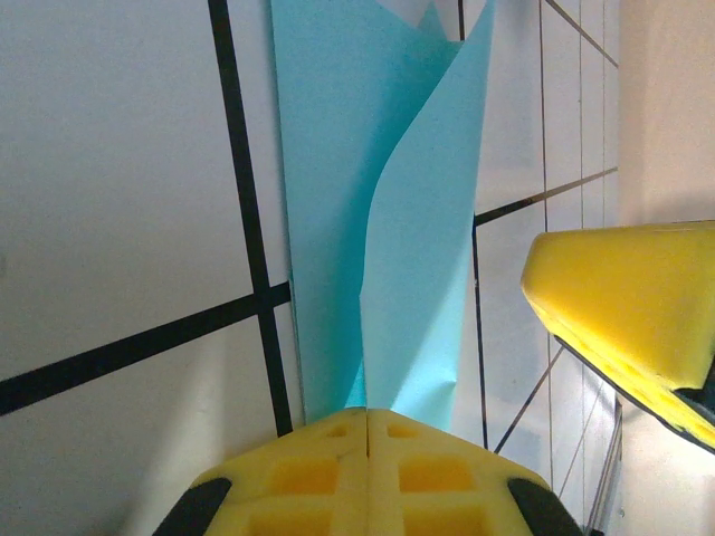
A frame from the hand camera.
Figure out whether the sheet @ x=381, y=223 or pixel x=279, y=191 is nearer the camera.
Pixel x=279, y=191
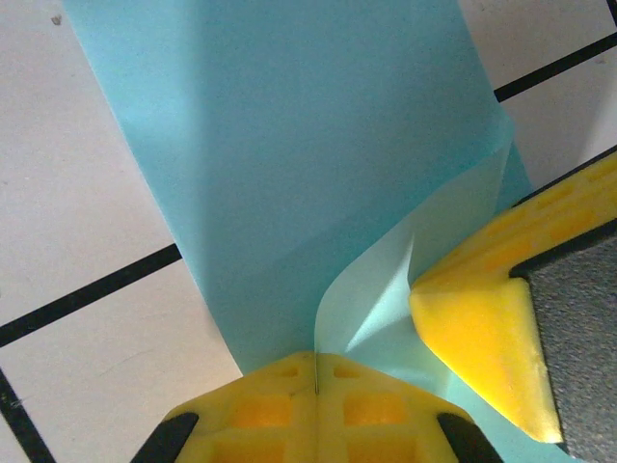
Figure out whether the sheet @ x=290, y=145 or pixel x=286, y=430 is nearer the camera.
Pixel x=286, y=430
